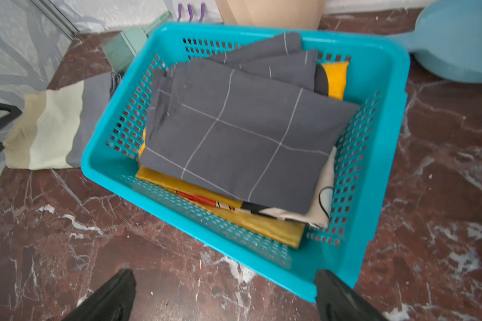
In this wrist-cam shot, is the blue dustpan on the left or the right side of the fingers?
right
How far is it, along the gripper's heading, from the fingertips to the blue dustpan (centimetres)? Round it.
27
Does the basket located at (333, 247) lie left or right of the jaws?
right
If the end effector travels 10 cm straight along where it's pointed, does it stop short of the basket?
No
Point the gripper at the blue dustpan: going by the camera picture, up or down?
up
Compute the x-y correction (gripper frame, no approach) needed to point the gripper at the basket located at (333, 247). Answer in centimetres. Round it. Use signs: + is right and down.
[10, 6]
